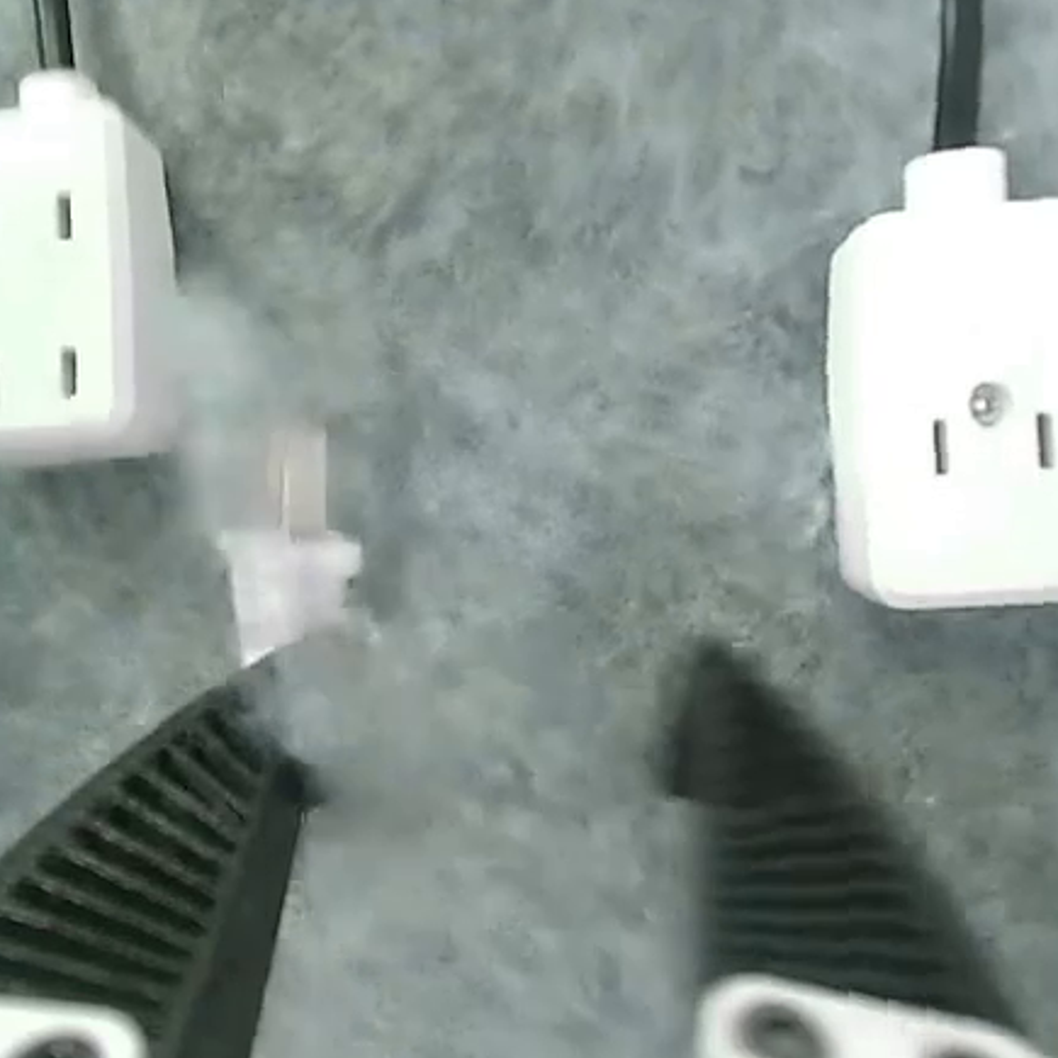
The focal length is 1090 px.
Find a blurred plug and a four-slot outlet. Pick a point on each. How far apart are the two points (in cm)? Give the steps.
Blurred plug: pixel (288, 565), depth ≈ 16.4 cm
Four-slot outlet: pixel (49, 310), depth ≈ 15.3 cm
Difference across the image ≈ 4.8 cm
Depth difference = 16.4 - 15.3 = 1.1 cm
Total distance = √(difference across the image² + depth difference²) = √(4.8² + 1.1²) = 4.9 cm
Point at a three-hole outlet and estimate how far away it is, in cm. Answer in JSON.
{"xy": [978, 392], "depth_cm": 13.3}
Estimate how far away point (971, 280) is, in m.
0.133
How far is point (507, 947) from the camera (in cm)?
15.5
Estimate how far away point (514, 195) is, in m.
0.164
